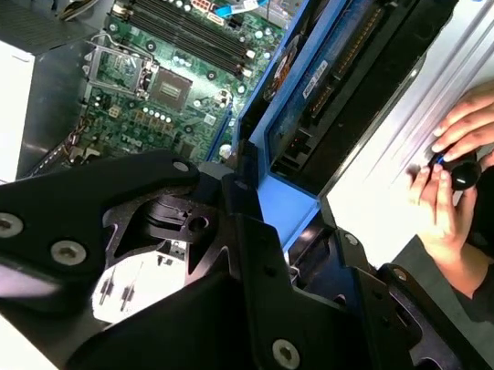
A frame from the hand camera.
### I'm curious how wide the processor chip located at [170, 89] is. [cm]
4.0cm.

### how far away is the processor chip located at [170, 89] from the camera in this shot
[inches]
17.1in.

